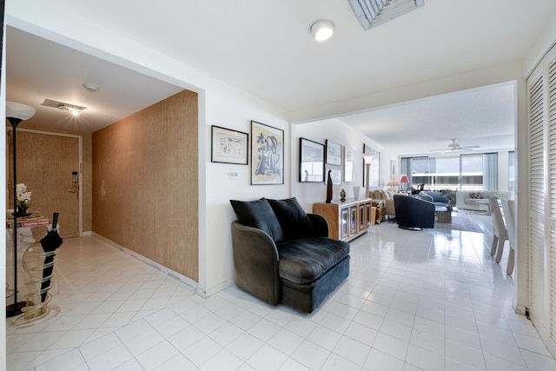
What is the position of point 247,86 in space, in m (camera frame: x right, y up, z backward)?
(-0.36, 1.14, -2.54)

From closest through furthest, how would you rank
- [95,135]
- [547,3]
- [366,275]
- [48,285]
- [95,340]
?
[547,3] → [95,340] → [48,285] → [366,275] → [95,135]

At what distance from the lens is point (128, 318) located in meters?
1.91

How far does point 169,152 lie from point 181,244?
1.14 metres

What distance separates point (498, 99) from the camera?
3492 mm

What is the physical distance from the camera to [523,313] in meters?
1.89

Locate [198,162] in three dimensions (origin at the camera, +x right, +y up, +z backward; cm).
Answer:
(-85, 24, -235)

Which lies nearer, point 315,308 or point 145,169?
point 315,308

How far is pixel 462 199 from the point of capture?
27.5 feet

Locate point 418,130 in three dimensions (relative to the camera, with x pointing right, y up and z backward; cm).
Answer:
(356, 139, -560)

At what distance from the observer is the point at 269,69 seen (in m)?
2.15

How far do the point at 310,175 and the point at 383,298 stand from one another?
214cm

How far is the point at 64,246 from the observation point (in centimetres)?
397

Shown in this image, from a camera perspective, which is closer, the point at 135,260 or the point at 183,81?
the point at 183,81

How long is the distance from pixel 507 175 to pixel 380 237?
780 centimetres

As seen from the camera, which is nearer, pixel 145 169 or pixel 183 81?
pixel 183 81

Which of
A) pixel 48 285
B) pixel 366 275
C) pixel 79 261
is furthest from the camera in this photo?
pixel 79 261

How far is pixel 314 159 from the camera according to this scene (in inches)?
156

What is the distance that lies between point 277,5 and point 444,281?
3.16 meters

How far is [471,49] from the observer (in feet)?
5.87

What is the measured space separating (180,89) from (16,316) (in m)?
2.60

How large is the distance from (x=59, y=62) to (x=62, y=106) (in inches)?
59.3

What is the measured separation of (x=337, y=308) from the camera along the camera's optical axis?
2029 millimetres
